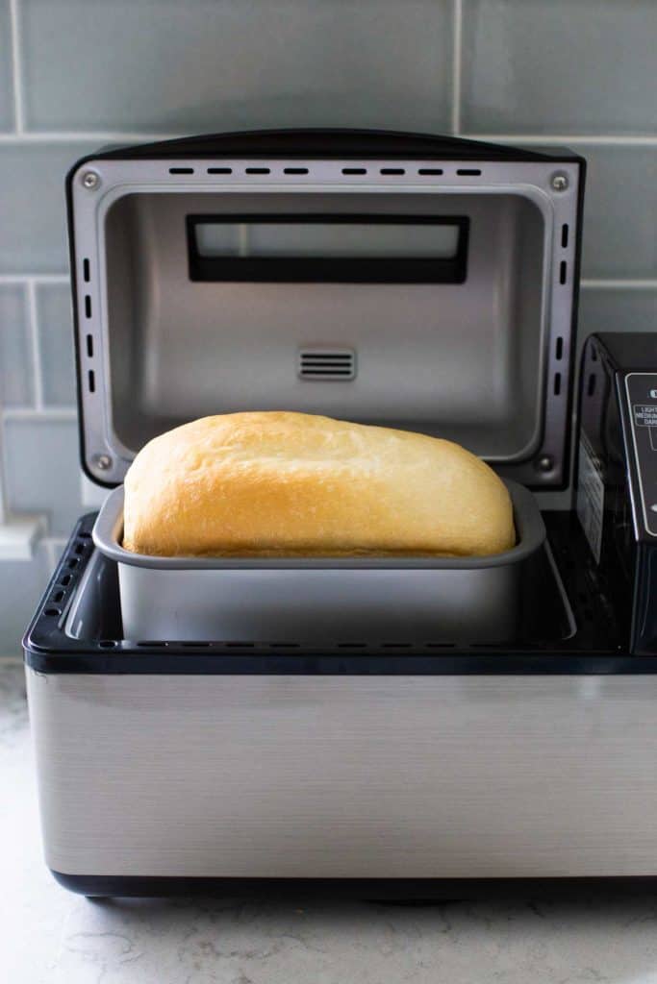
**Question:** Whats the length of the open lid
(in cm)
**Answer:** Around 32.4cm long.

**Question:** What distance is the bread pan rim from the camera at, in cm?
**Answer:** Somewhere near 98.0cm.

**Question:** Tell me the actual length of the bread pan rim. (in cm)
**Answer:** It measures roughly 24.6cm.

**Question:** What is the longest dimension of the loaf of bread, in cm?
**Answer:** 21.6cm.

